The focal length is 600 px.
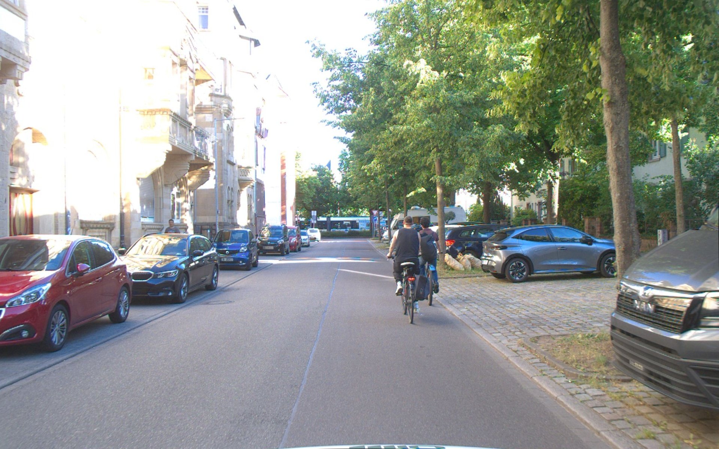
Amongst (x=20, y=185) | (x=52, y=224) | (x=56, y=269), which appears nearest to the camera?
(x=56, y=269)

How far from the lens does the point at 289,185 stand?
74.0 m

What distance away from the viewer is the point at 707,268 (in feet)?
13.9

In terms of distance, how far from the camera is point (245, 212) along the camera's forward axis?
42430 millimetres

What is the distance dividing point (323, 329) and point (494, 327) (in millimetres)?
2699

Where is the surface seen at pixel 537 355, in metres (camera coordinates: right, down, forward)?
(2.11, 1.58, 7.42)

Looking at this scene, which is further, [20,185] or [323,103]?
[323,103]

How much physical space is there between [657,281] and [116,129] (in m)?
18.3

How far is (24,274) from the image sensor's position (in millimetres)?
8158

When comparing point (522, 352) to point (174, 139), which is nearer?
point (522, 352)

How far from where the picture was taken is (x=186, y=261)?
13.9m

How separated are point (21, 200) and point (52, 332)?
332 inches

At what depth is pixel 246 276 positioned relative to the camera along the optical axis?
842 inches

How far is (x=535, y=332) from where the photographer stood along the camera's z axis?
355 inches

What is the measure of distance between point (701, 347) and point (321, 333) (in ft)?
19.6

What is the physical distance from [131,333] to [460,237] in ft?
45.5

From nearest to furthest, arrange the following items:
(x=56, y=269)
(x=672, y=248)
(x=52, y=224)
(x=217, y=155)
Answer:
(x=672, y=248) < (x=56, y=269) < (x=52, y=224) < (x=217, y=155)

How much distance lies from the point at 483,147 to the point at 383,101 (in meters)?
4.38

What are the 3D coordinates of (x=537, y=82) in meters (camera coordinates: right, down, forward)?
(2.65, -2.04, 9.33)

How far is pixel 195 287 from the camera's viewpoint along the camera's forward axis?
14.3 meters

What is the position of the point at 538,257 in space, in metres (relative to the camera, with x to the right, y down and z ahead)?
(4.59, 0.93, 16.01)

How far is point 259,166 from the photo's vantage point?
164 ft

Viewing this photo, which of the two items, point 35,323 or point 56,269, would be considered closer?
point 35,323
